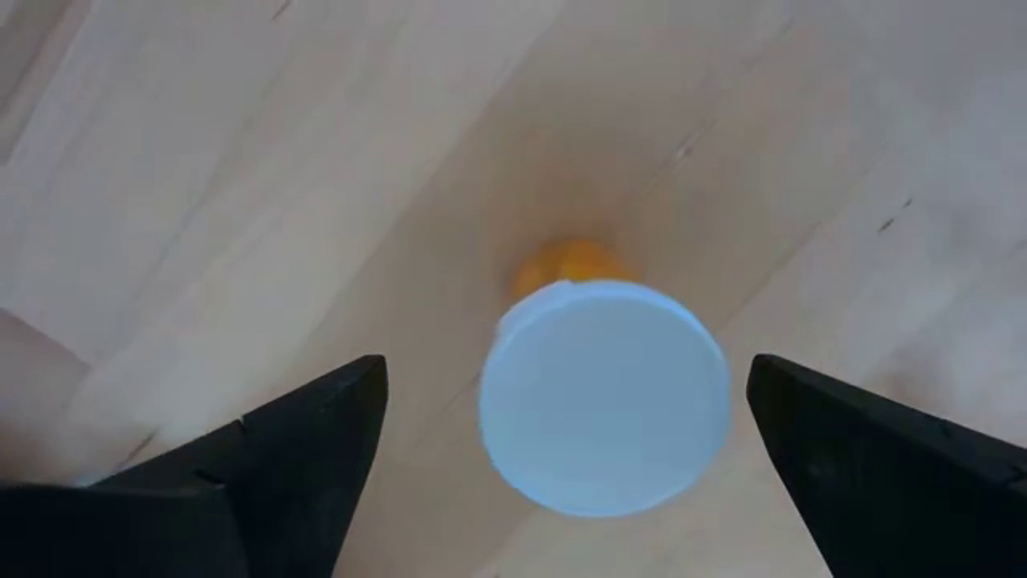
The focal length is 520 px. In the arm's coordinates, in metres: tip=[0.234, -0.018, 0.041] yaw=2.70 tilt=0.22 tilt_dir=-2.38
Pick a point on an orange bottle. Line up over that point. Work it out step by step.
Orange bottle: pixel (602, 386)
Spot straight below the gripper: (565, 384)
Error right in the picture ~ 0.004 m
Error up in the picture ~ 0.005 m
Picture right, in the arm's axes = (cos(yaw), sin(yaw)) = (cos(2.70), sin(2.70)) = (-0.904, 0.427)
Picture up, in the arm's axes = (-sin(yaw), cos(yaw)) = (-0.427, -0.904)
Move = error right * picture right + error up * picture up = 0.004 * (-0.904, 0.427) + 0.005 * (-0.427, -0.904) = (-0.006, -0.003) m
Goal = tip + move = (0.234, -0.018) + (-0.006, -0.003) = (0.228, -0.021) m
Length of the move = sqrt((-0.006)**2 + (-0.003)**2) = 0.007 m
Already lined up (within 0.02 m)? 0.007 < 0.02, so yes
